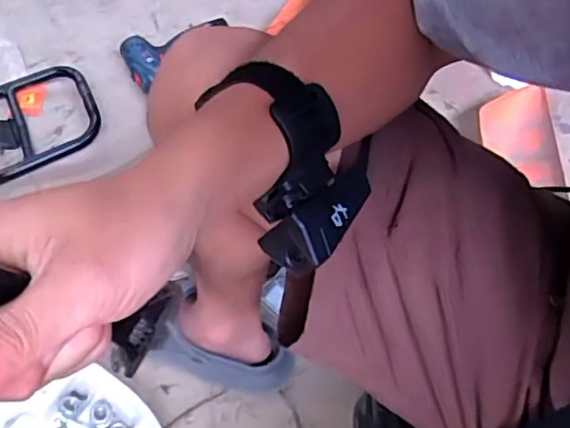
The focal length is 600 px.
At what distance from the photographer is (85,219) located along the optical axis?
202mm

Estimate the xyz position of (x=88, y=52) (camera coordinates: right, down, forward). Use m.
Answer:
(-0.338, -0.276, 0.978)

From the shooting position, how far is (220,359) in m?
0.696

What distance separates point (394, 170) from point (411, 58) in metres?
0.070

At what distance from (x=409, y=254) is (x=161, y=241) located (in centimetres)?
20.8

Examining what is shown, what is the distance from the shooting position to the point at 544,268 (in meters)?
0.414

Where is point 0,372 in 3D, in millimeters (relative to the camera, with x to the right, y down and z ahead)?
(-81, 45, 165)

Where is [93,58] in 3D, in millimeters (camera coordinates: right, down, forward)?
(-326, -263, 969)

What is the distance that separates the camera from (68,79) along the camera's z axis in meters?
0.918

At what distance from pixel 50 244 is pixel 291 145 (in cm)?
13.0

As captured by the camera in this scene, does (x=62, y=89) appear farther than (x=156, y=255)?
Yes

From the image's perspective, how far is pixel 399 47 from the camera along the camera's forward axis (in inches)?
14.30

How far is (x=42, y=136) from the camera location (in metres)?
0.875

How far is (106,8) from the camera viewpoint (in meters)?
1.060

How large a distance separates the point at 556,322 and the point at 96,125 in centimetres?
66.9

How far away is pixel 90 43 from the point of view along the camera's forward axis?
3.249ft

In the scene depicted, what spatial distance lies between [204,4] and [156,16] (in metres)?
0.103

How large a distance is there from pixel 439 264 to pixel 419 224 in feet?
0.088

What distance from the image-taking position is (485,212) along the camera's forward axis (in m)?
0.400
